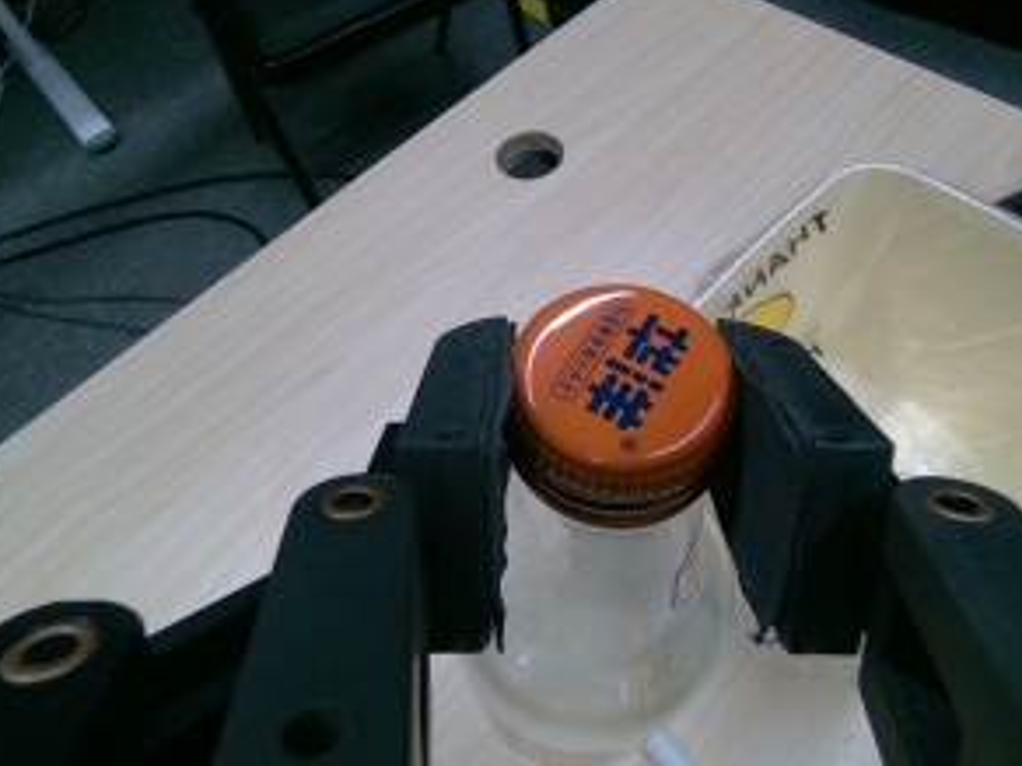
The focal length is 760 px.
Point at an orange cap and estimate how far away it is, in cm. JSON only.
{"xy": [624, 369], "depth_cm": 9.2}
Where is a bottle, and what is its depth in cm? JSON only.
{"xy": [617, 578], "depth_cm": 10.8}
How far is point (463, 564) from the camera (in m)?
0.08
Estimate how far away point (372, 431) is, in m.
0.44
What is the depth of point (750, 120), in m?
0.55
